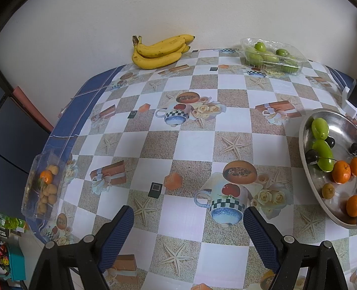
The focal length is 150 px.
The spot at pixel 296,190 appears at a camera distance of 17.3 cm.
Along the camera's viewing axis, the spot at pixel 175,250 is 17.6 cm out.
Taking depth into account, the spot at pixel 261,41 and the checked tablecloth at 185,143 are 42.1 cm apart.
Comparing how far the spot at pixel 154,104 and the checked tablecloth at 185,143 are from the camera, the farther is the spot at pixel 154,104.
